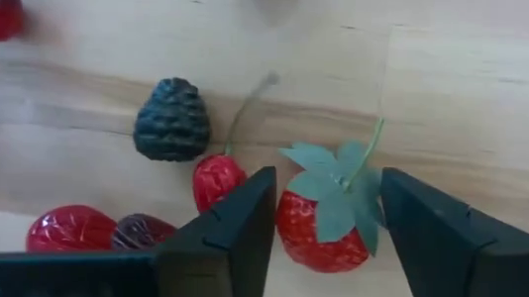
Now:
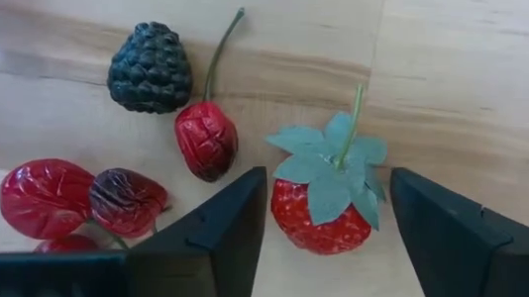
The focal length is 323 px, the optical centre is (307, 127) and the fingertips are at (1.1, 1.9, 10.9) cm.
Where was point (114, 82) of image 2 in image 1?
[141, 135]
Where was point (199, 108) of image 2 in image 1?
[218, 157]
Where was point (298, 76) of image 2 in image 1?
[310, 125]
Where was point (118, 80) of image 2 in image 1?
[145, 133]
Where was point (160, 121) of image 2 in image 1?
[179, 168]
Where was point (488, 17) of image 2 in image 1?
[485, 67]
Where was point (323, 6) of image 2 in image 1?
[332, 60]
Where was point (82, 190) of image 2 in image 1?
[104, 236]
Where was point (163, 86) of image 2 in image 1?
[185, 138]
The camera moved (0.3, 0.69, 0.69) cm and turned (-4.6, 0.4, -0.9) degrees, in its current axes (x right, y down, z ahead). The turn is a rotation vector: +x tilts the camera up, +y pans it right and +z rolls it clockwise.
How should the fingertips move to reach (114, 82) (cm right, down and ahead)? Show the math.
In image 1: (141, 135)
Lens distortion: small
With the camera's turn undone = (141, 135) rotated by (4.6, -0.4, 0.9) degrees = (138, 106)
Parallax in x = 138 - 114 = 24 px
Pixels from centre = 138 - 307 = -169 px
Depth = (focal length * move right - pixels from centre * move ahead) / parallax = (323 * 0.3 - (-169) * 0.69) / 24 = (96.9 - (-116.61)) / 24 = 213.51 / 24 = 8.9 cm
Right of the camera = (x - centre x) * depth / focal length = (114 - 307) * 8.9 / 323 = -5.3 cm
Down from the camera = (y - centre y) * depth / focal length = (82 - 127) * 8.9 / 323 = -1.2 cm
Offset = (right, down, depth) - fingertips = (-5.3, -1.2, 8.9) - (1.1, 1.9, 10.9) = (-6.4, -3.1, -2.0) cm
Between the fingers? no
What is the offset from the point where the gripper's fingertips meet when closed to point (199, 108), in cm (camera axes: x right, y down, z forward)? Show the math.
In image 1: (218, 157)
Lens distortion: small
With the camera's turn undone = (218, 157) rotated by (4.6, -0.4, 0.9) degrees = (216, 130)
Parallax in y = 130 - 108 = 22 px
Pixels from centre = 130 - 127 = 3 px
Depth = (focal length * move down - pixels from centre * move ahead) / parallax = (323 * 0.69 - 3 * 0.69) / 22 = (222.87 - 2.07) / 22 = 220.8 / 22 = 10.0 cm
Right of the camera = (x - centre x) * depth / focal length = (199 - 307) * 10.0 / 323 = -3.3 cm
Down from the camera = (y - centre y) * depth / focal length = (108 - 127) * 10.0 / 323 = -0.6 cm
Offset = (right, down, depth) - fingertips = (-3.3, -0.6, 10.0) - (1.1, 1.9, 10.9) = (-4.4, -2.5, -0.9) cm
Between the fingers? no
